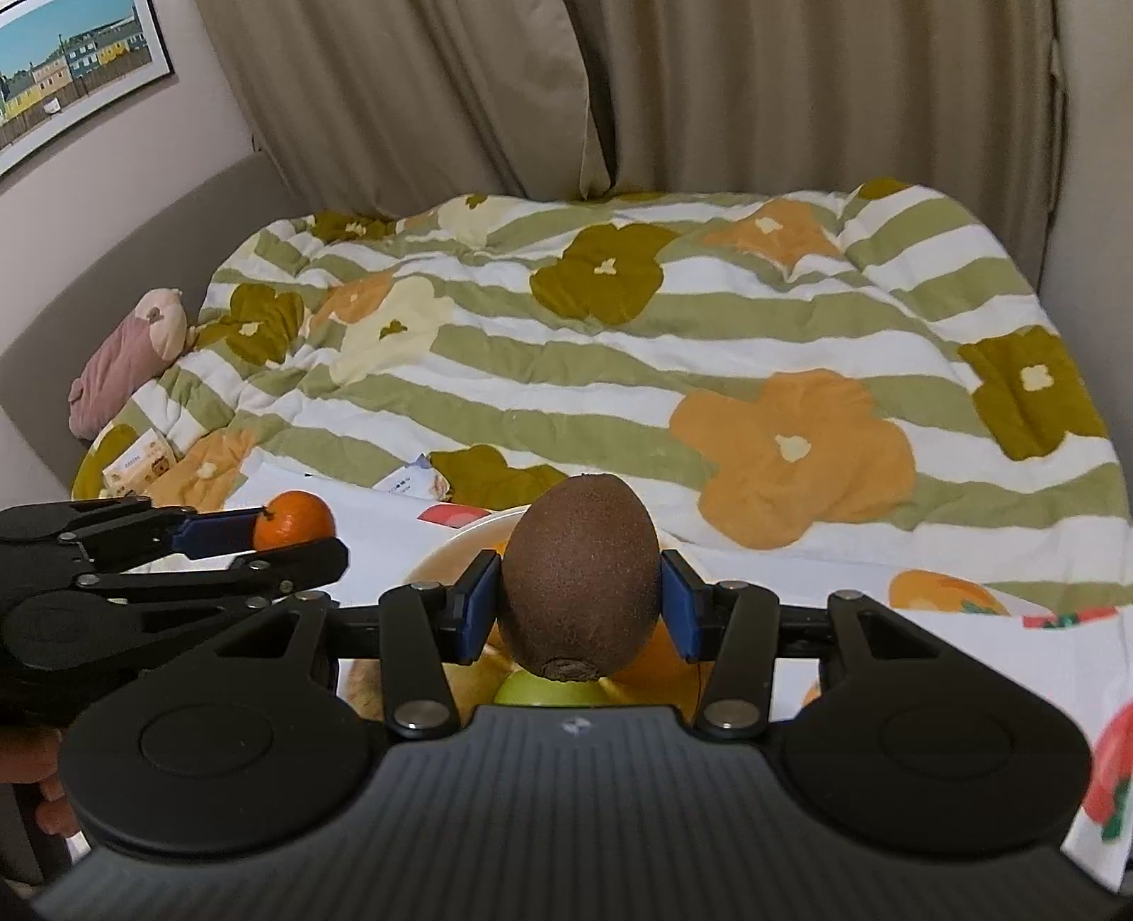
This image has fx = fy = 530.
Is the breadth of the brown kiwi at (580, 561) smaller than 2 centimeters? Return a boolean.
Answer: false
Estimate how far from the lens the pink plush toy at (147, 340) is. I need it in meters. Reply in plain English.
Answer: Measured from the camera, the pink plush toy at (147, 340) is 0.84 meters away.
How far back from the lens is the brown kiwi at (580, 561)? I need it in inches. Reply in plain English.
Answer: The range from the camera to the brown kiwi at (580, 561) is 5 inches.
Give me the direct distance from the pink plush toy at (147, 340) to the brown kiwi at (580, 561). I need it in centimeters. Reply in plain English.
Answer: The direct distance between the pink plush toy at (147, 340) and the brown kiwi at (580, 561) works out to 117 centimeters.
